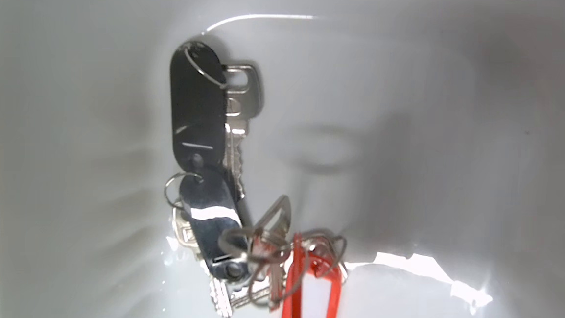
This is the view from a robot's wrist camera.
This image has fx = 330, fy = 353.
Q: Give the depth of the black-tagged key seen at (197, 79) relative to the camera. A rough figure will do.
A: It's about 12 centimetres away.
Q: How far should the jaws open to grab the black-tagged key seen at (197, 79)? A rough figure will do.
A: 2 centimetres
